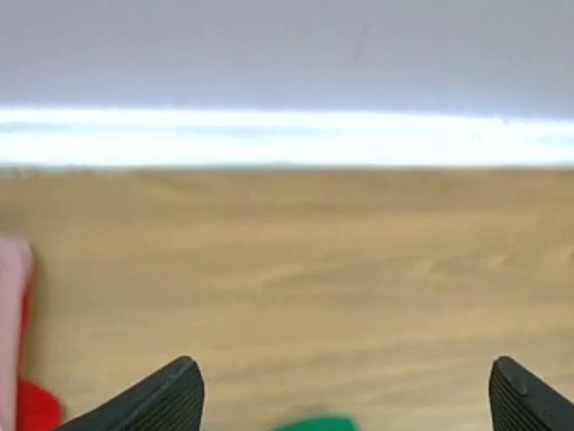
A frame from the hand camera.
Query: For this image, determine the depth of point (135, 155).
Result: 39 cm
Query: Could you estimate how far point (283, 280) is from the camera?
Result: 37 cm
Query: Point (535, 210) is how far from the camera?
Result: 41 cm
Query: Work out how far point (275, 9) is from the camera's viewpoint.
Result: 33 cm
